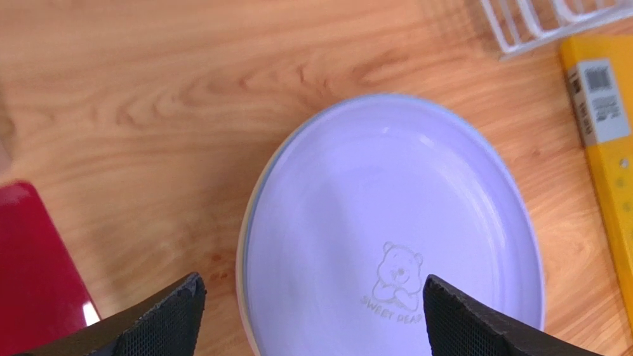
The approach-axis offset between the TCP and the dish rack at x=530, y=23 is 262 mm.
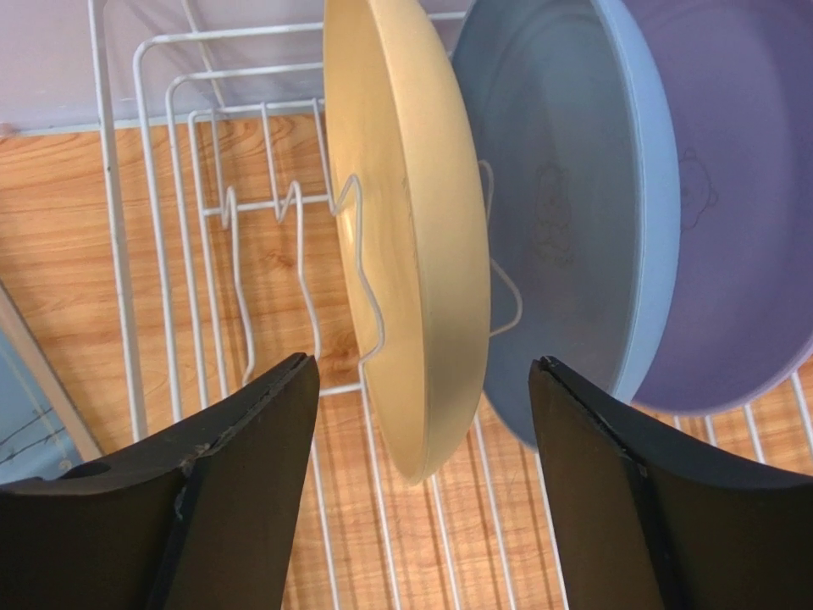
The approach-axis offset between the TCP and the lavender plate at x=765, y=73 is 105 mm.
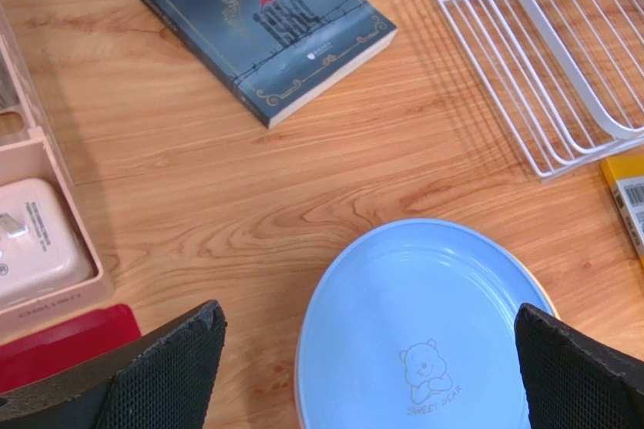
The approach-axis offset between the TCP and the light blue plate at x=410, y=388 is 59 mm.
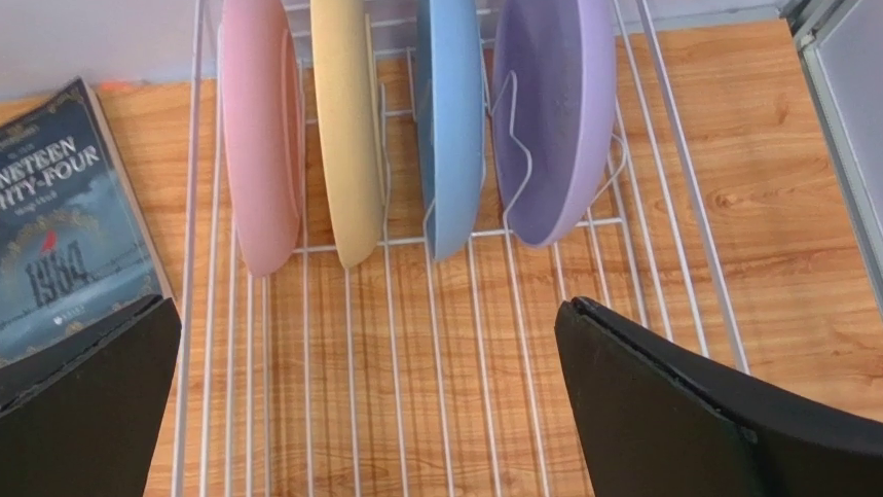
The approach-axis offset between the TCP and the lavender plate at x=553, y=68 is 243 mm.
